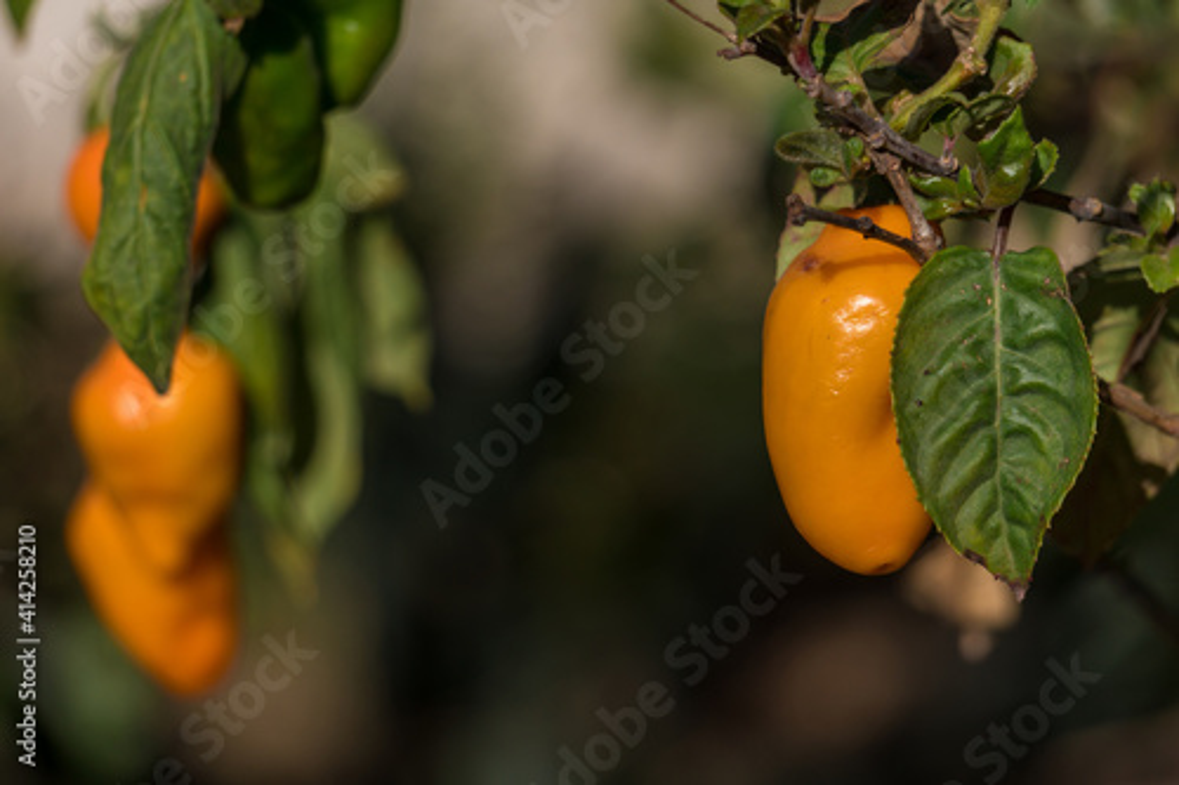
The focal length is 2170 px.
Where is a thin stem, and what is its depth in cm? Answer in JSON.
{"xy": [847, 222], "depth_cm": 35.7}
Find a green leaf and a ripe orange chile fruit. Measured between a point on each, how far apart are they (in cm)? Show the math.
Green leaf: pixel (993, 401), depth ~ 35.8 cm
Ripe orange chile fruit: pixel (842, 399), depth ~ 36.3 cm
Difference in the image plane ~ 2.4 cm
Depth difference = 36.3 - 35.8 = 0.5 cm
Straight-line distance = sqrt(difference in the image plane**2 + depth difference**2) = sqrt(2.4**2 + 0.5**2) = 2.5 cm
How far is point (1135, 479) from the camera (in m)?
0.43
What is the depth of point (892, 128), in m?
0.36
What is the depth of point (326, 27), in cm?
47.6
